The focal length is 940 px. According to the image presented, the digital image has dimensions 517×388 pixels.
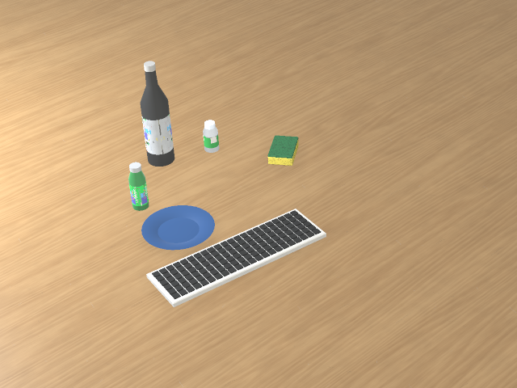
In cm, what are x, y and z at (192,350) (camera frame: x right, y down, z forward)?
(-14.2, 33.7, 202.9)

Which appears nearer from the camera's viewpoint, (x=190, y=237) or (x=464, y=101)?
(x=190, y=237)

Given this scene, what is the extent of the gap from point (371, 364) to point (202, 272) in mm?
475

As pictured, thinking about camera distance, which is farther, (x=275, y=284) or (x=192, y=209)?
(x=192, y=209)

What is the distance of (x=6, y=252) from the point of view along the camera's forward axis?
92.00 inches

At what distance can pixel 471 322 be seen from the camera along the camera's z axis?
2.059 metres

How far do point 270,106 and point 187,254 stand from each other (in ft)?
2.402

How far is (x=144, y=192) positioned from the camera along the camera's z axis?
243.0 centimetres

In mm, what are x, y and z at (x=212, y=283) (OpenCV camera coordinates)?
(-106, 207, 2185)

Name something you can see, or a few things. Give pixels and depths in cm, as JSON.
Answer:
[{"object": "sponge", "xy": [283, 150], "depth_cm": 260.3}, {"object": "bottle", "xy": [156, 120], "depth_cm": 253.5}]

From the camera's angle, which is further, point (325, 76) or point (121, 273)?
point (325, 76)

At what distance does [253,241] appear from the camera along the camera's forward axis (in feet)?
7.551

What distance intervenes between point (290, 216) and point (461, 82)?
0.879 metres

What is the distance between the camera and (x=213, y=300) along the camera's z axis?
2.158 metres

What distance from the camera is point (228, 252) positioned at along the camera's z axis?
2.270 metres

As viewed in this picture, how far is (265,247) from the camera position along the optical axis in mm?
2279

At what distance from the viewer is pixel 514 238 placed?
7.515ft

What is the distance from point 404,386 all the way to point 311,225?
0.553 metres
